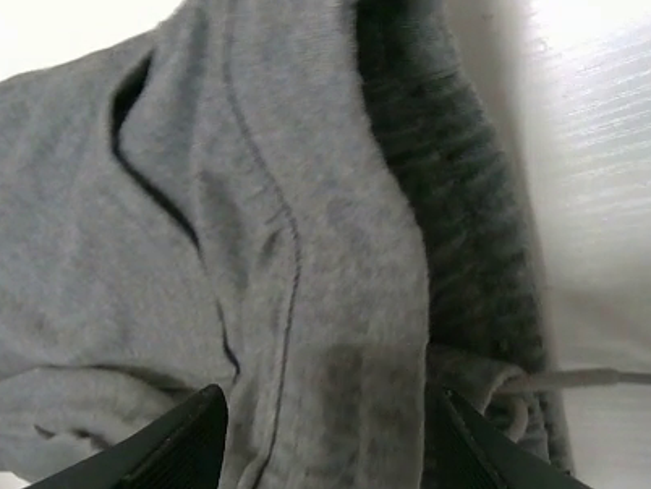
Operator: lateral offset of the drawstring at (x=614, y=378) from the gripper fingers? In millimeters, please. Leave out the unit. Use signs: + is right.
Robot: +85
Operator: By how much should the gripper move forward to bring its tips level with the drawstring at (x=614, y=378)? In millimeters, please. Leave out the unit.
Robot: 28
